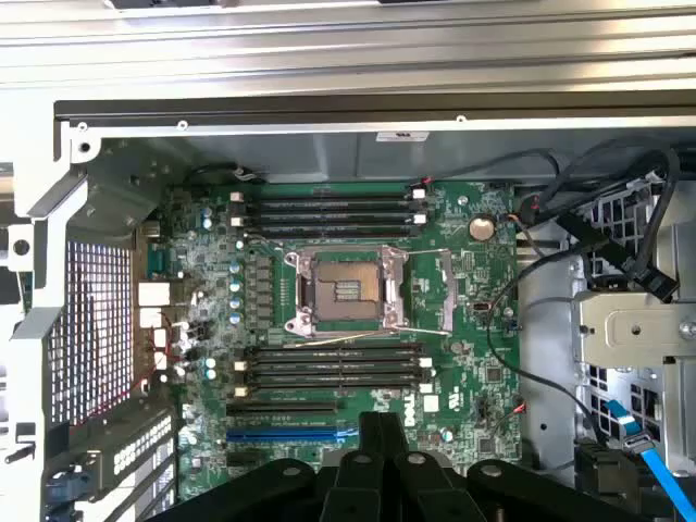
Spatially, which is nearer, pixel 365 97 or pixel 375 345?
pixel 365 97

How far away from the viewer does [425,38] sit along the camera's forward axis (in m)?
0.377

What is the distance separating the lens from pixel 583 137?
236 mm

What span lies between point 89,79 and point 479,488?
449 mm

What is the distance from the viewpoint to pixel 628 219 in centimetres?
32.4

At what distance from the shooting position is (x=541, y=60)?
1.225ft

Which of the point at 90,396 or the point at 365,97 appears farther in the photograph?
the point at 90,396

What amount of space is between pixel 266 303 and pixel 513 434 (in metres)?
0.233

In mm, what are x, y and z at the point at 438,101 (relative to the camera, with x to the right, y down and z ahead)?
(45, -81, 211)

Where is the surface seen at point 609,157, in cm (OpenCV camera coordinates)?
(17.4, -7.2, 28.0)

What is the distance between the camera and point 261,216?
0.360 meters

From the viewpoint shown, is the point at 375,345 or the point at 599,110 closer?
the point at 599,110

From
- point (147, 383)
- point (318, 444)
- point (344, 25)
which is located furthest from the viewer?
point (344, 25)

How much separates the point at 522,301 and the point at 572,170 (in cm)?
12.4

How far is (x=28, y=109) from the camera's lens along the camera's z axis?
0.692 feet

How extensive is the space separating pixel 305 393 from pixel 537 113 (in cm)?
26.7

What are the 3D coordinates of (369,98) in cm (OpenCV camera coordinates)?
(1.1, -8.3, 21.0)

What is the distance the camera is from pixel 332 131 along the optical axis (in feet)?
0.689

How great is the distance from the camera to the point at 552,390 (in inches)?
14.50

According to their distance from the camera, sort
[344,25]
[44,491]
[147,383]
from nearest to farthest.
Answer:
[44,491] → [147,383] → [344,25]

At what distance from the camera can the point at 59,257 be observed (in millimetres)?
225

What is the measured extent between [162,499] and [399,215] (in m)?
0.292

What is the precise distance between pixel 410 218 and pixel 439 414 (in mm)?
166
